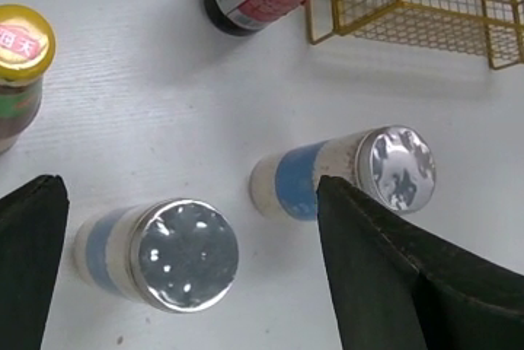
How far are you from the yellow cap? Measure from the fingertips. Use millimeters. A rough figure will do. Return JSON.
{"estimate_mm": 123}
